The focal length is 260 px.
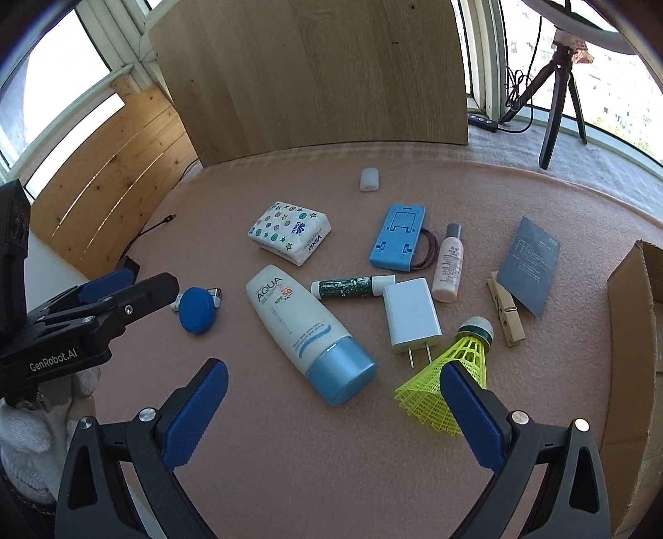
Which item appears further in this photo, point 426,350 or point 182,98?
point 182,98

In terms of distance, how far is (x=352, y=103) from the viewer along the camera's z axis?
0.295 metres

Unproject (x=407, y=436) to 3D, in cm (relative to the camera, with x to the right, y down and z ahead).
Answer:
(5.1, 10.1, 14.8)

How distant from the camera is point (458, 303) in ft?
0.603

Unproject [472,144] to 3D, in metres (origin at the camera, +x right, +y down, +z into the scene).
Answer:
(0.195, -0.201, 0.278)

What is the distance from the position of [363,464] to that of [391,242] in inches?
7.15

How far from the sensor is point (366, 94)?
0.278m

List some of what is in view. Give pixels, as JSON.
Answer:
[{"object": "hair tie", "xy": [429, 249]}]

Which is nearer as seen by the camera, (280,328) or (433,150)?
(280,328)

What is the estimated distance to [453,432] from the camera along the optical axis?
0.448ft

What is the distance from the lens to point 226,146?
0.434m

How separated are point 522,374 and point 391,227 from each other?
172mm

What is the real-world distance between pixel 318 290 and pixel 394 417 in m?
0.117

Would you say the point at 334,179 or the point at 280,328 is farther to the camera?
the point at 334,179

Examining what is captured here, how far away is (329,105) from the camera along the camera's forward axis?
311 millimetres

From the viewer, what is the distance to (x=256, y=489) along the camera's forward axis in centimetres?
15.2

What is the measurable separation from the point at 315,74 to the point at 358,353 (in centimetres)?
36.9

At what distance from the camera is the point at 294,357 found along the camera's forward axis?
0.586 feet
